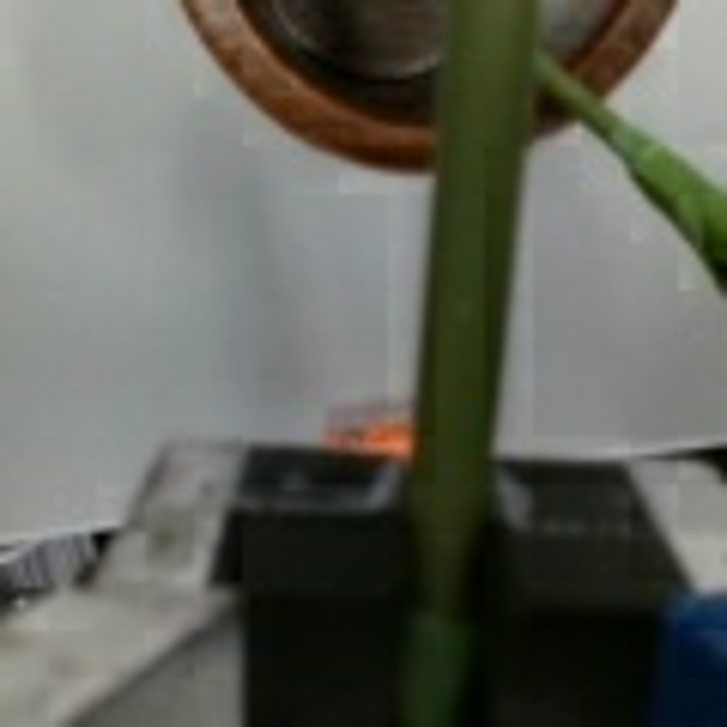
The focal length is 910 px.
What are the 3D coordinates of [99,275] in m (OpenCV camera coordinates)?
(-0.101, -0.040, 0.317)

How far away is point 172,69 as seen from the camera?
29.3 cm

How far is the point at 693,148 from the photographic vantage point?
0.312 m

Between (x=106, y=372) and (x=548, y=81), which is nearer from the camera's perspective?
(x=548, y=81)

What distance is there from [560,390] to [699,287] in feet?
0.201

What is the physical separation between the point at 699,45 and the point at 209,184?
166mm

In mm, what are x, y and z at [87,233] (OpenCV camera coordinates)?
(-103, -53, 311)

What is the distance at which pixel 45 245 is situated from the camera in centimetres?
31.2

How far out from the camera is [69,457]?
0.341m

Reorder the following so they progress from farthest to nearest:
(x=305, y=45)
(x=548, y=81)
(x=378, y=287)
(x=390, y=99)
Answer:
1. (x=378, y=287)
2. (x=305, y=45)
3. (x=390, y=99)
4. (x=548, y=81)

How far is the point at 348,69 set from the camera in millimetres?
276

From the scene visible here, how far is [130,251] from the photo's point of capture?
314mm

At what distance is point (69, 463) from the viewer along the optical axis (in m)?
0.342

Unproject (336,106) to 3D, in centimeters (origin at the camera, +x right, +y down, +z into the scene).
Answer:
(-1.0, -4.8, 15.6)

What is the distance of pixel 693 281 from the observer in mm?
330

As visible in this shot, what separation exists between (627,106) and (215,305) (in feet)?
0.508

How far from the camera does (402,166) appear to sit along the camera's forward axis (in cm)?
16.1

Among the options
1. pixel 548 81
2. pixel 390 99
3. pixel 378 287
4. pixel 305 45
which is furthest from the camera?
pixel 378 287

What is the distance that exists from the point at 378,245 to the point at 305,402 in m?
0.065

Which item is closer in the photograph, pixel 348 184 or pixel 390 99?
pixel 390 99

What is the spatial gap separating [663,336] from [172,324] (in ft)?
0.582

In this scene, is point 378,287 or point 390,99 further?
point 378,287

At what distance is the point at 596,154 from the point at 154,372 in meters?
0.172
